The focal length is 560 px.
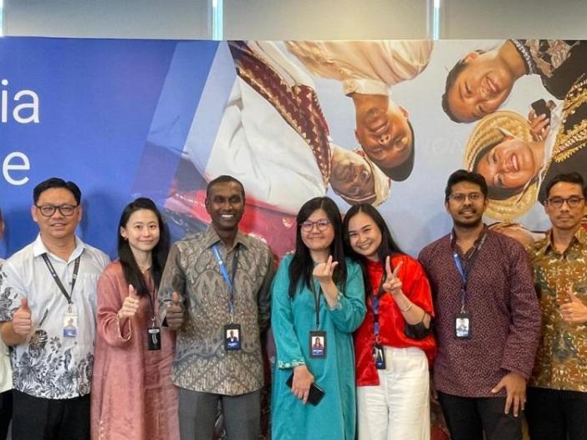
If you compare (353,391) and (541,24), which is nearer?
(353,391)

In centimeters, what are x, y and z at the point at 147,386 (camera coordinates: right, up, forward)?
(-73, -84, 273)

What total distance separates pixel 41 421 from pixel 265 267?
130cm

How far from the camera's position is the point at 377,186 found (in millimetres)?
3213

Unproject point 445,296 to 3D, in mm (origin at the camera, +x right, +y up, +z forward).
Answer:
(748, -384, 2737)

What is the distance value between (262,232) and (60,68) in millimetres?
1478

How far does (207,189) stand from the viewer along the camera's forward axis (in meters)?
2.95

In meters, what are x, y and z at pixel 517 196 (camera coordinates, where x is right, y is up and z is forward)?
(1.27, 0.12, 3.20)

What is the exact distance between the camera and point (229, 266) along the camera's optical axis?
2.75 m

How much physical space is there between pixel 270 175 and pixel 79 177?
108 centimetres

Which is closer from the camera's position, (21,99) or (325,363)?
(325,363)

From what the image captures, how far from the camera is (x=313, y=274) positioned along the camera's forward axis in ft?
8.55

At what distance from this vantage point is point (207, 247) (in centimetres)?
275

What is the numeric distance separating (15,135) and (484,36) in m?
2.86

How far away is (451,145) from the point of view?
323 centimetres

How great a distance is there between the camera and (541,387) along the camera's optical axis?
2.72m

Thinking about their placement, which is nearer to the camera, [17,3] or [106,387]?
[106,387]

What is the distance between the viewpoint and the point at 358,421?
268cm

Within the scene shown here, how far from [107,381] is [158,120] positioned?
4.83ft

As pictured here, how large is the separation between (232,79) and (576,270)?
82.0 inches

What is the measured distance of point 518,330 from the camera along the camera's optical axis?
8.50 feet
